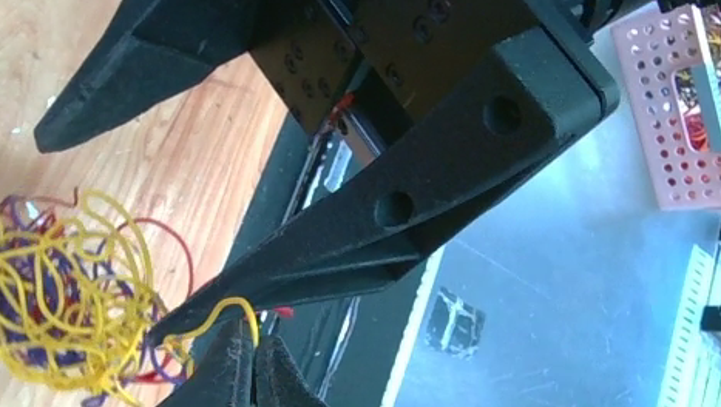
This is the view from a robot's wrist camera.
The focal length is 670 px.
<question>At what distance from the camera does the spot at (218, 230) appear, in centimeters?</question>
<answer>around 41.3 centimeters</answer>
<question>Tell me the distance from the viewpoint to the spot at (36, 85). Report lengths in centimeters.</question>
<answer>around 35.1 centimeters</answer>
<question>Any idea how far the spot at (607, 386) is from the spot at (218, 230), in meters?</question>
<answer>around 0.429 meters</answer>
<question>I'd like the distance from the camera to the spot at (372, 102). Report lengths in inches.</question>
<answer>around 8.0 inches</answer>
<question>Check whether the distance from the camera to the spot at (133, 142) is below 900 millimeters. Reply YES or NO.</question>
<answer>YES</answer>
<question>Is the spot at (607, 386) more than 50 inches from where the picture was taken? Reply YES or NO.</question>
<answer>NO</answer>
